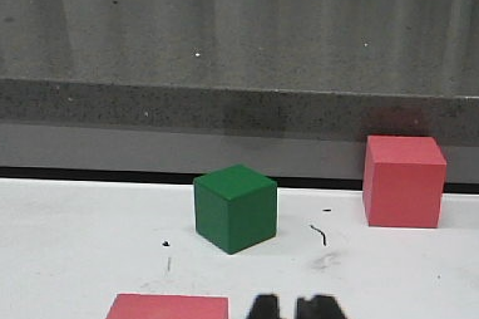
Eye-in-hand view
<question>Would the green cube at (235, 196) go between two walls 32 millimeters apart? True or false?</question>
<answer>False</answer>
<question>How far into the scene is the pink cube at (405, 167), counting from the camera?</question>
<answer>That's 506 millimeters.</answer>
